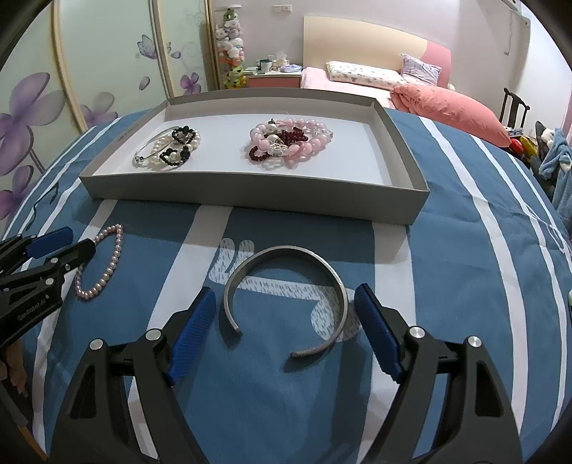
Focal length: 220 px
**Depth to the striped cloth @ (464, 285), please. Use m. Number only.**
0.12

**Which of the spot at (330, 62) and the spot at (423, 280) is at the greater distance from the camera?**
spot at (330, 62)

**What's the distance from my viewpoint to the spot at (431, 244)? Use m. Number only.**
0.14

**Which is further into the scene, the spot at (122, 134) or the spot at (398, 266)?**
spot at (122, 134)

